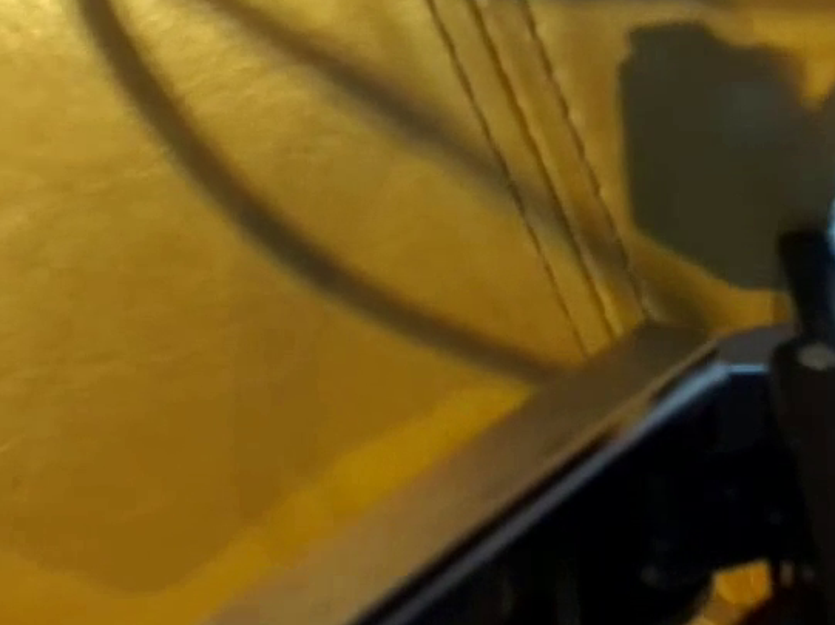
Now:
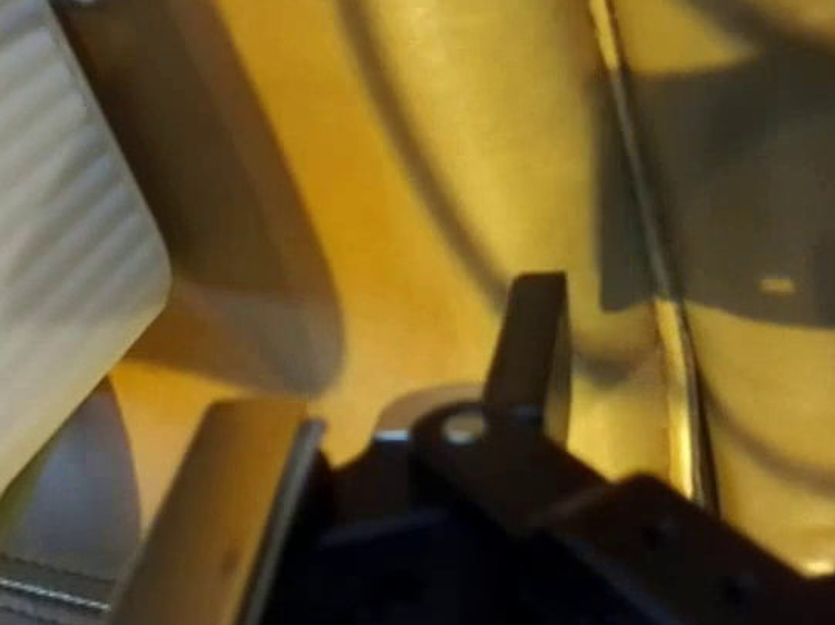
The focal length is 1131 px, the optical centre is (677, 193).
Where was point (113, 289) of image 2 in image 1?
out of view
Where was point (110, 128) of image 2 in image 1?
out of view
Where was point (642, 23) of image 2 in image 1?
out of view
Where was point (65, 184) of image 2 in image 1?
out of view
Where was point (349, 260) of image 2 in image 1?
out of view
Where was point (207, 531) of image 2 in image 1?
on the gripper
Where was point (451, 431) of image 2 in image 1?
on the gripper
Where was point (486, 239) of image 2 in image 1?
out of view
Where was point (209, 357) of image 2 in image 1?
out of view
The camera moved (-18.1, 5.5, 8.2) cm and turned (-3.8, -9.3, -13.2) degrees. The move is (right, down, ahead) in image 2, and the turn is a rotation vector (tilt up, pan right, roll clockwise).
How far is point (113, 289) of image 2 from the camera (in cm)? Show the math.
Match in image 1: out of view, so can't triangulate
Depth ≈ 21.0 cm
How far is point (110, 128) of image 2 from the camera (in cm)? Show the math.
Match in image 1: out of view, so can't triangulate
Depth ≈ 21.1 cm
